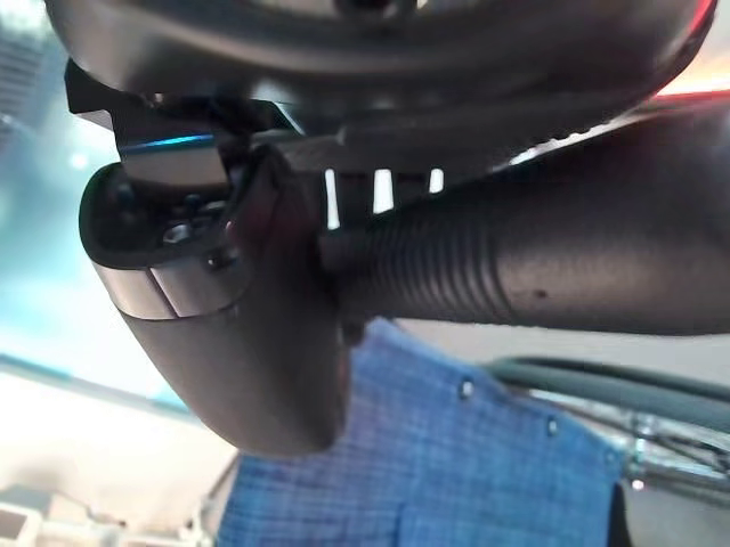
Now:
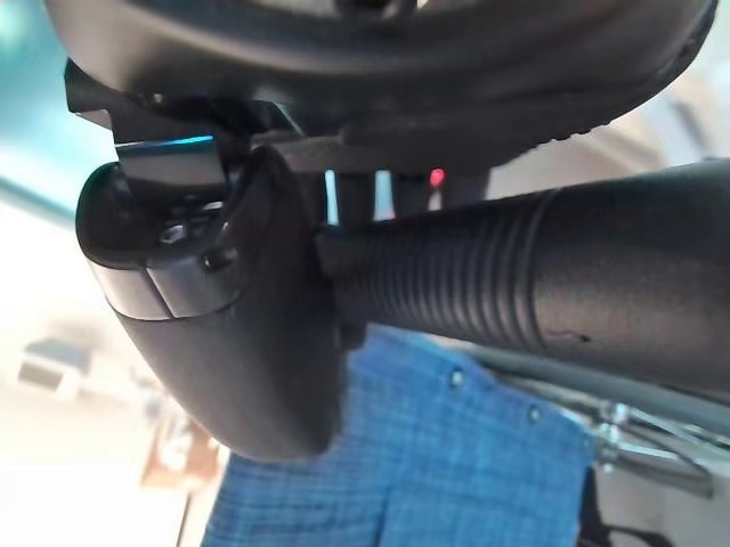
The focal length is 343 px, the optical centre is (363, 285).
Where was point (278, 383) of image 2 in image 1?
on the gripper
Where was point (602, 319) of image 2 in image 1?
moved
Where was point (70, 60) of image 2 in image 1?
on the gripper
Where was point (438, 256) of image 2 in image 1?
moved
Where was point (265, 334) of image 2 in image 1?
on the gripper
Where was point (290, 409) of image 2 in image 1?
on the gripper
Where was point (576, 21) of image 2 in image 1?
on the gripper
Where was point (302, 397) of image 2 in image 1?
on the gripper
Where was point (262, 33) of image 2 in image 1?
on the gripper
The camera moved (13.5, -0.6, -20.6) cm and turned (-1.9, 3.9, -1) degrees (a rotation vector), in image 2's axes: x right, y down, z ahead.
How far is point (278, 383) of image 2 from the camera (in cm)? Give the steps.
Same point in image 1: it moves with the camera, so can't triangulate
Depth ≈ 7.1 cm
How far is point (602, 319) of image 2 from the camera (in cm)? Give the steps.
Same point in image 1: it moved, so can't triangulate
Depth ≈ 5.0 cm
